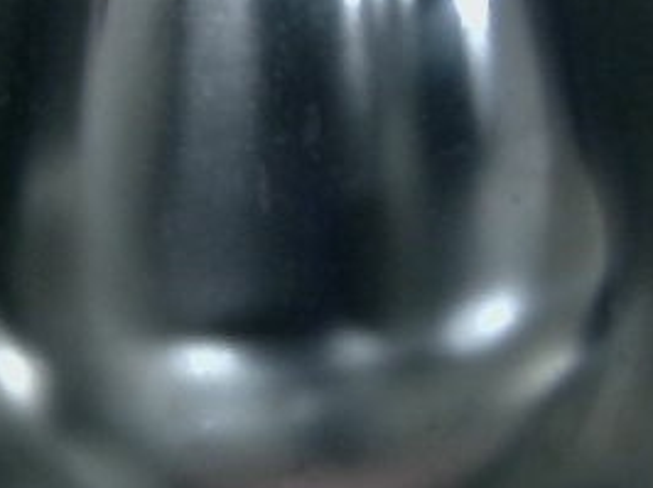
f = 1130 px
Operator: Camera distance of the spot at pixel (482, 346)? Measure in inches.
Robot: 4.6 inches
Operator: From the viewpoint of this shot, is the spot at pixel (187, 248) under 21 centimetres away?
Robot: yes
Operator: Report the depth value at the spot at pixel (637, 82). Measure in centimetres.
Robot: 14.0 centimetres
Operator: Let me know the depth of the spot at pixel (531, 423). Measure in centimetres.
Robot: 11.7 centimetres
